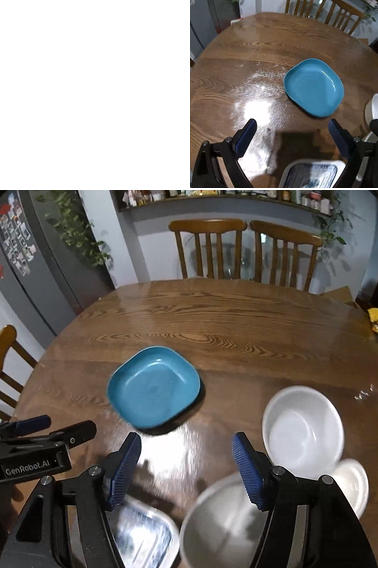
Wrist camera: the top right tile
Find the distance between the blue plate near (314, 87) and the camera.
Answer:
21.8 cm
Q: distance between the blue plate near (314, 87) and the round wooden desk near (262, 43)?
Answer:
19.8 cm
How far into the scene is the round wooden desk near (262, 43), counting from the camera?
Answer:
25.3 cm
